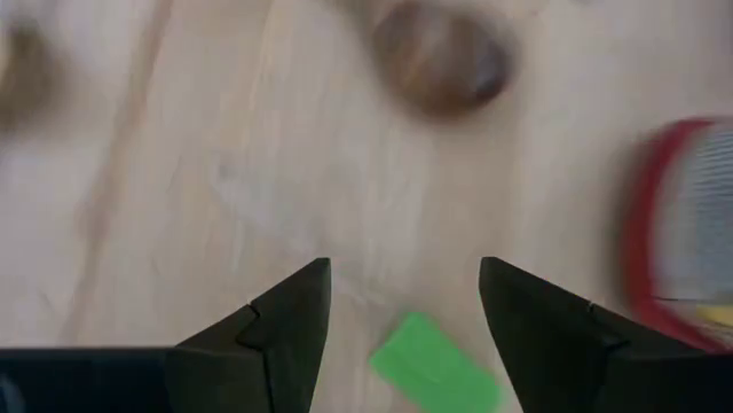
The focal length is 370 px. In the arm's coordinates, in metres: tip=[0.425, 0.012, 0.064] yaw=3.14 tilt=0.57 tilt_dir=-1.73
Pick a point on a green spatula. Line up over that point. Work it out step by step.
Green spatula: pixel (434, 365)
Spot straight below the gripper: (378, 277)
Error right in the picture ≈ 0.026 m
Error up in the picture ≈ -0.039 m
Picture right, in the arm's axes = (cos(yaw), sin(yaw)) = (cos(3.14), sin(3.14)) = (-1.000, 0.002)
Picture up, in the arm's axes = (-sin(yaw), cos(yaw)) = (-0.002, -1.000)
Move = error right * picture right + error up * picture up = 0.026 * (-1.000, 0.002) + (-0.039) * (-0.002, -1.000) = (-0.026, 0.039) m
Goal = tip + move = (0.425, 0.012) + (-0.026, 0.039) = (0.399, 0.051) m
Distance to move = sqrt((-0.026)^2 + 0.039^2) = 0.047 m
Already lined up (within 0.02 m)? 0.047 >= 0.02, so no
